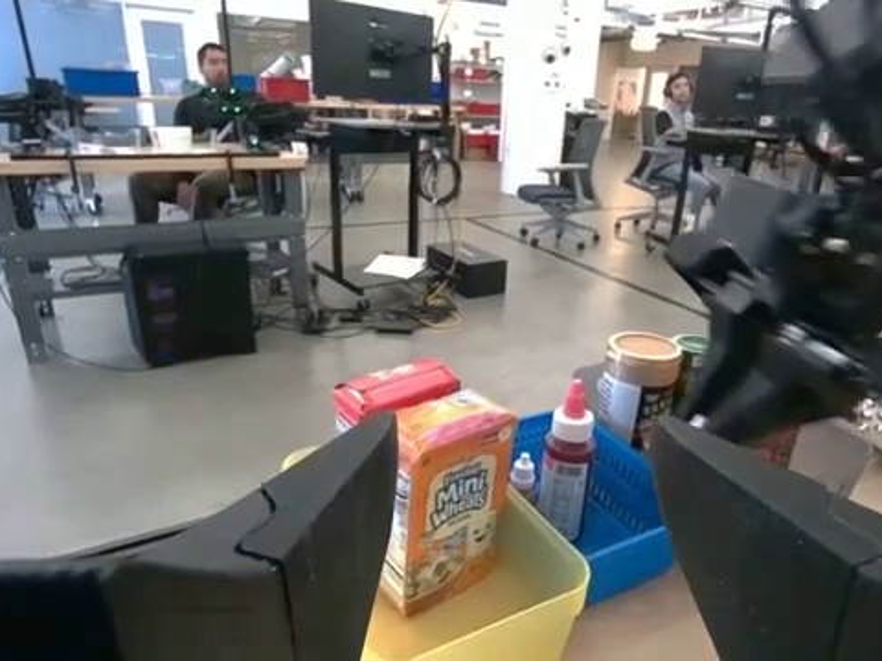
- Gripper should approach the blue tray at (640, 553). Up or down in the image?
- Down
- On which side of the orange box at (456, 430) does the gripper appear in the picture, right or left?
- Right
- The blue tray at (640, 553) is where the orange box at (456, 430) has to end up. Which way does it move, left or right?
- Right
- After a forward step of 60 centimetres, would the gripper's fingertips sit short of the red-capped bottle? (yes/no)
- No
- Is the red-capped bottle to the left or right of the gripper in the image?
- Right
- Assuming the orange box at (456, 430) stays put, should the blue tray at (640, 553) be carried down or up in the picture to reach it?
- Up
